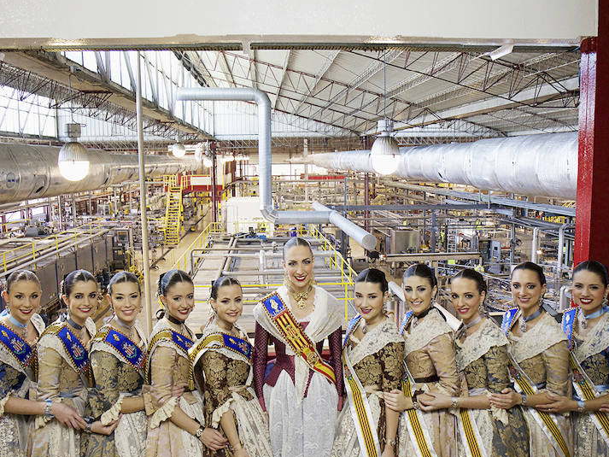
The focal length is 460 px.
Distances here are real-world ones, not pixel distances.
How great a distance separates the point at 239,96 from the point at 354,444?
6570 millimetres

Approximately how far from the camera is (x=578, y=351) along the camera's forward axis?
2.58 meters

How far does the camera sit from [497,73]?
431 inches

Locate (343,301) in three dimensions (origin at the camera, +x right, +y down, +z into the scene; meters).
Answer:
(0.62, 1.16, 7.34)

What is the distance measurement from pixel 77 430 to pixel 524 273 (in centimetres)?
250

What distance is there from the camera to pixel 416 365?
246 cm

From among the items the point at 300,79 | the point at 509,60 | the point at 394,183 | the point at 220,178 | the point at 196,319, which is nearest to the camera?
the point at 196,319

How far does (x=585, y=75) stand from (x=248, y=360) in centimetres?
281

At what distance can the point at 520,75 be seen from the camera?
11.2 metres

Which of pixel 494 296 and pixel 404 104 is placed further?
pixel 404 104

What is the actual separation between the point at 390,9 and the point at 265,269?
5.47m

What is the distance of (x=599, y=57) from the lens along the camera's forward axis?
295 cm

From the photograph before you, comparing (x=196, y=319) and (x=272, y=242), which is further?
(x=272, y=242)

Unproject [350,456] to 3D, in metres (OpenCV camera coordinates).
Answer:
(0.24, 1.17, 2.39)

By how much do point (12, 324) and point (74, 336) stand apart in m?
0.41

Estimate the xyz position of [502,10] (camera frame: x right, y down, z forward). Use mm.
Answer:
(1192, -1313, 2820)

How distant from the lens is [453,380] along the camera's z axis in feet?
7.88

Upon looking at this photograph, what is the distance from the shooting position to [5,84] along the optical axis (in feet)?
34.2

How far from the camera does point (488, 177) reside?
19.3 ft

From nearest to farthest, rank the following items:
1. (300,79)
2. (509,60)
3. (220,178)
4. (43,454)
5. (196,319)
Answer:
(43,454) < (196,319) < (509,60) < (300,79) < (220,178)

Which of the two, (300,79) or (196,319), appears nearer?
(196,319)

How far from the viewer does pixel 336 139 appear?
26.0 m

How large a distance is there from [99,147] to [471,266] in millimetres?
19887
